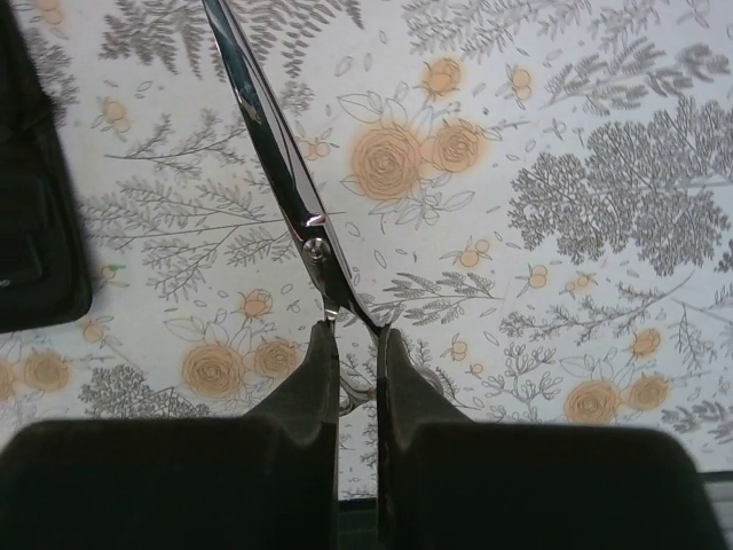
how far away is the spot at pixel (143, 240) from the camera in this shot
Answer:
About 26.6 centimeters.
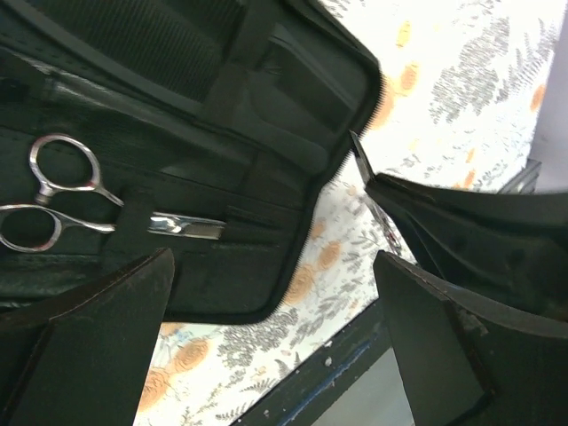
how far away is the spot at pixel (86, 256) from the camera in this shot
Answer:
About 17.7 centimeters.
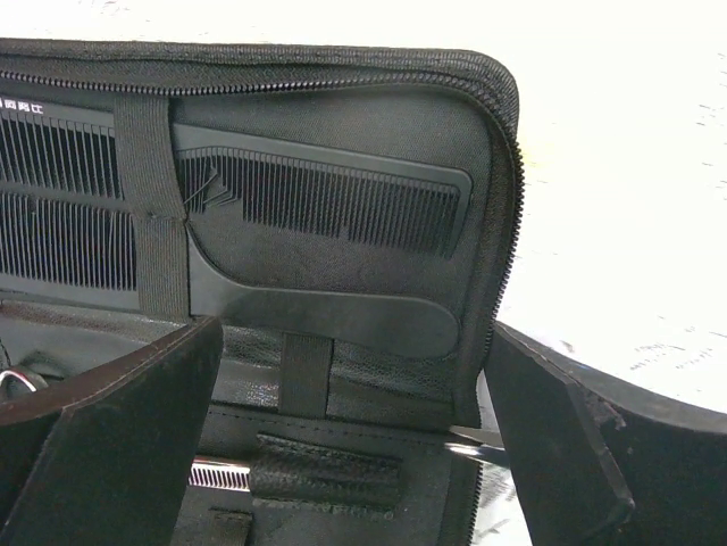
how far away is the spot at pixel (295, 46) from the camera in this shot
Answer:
About 12.6 centimeters.
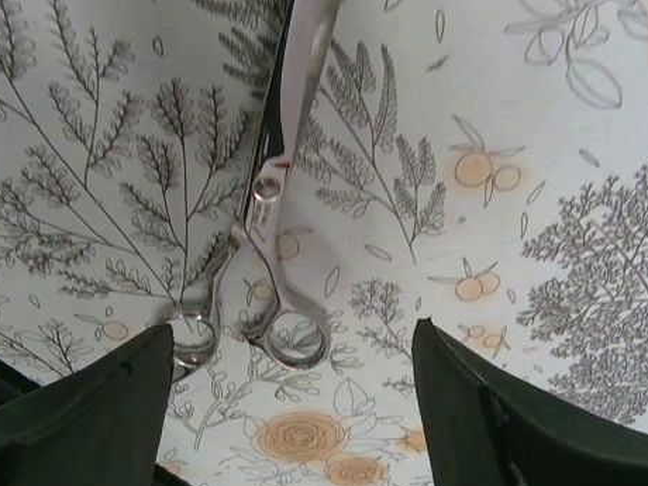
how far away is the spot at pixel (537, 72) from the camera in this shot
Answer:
About 14.4 centimeters.
